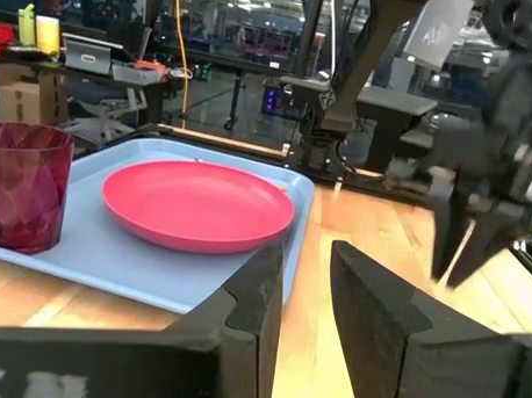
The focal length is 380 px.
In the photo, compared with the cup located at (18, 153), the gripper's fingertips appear lower.
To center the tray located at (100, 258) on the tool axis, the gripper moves 0.19 meters to the left and 0.15 meters down.
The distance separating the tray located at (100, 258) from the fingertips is 0.35 meters.
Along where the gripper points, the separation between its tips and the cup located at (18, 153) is 0.23 meters.
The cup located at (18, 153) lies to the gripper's left.
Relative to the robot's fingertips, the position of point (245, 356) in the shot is lower.
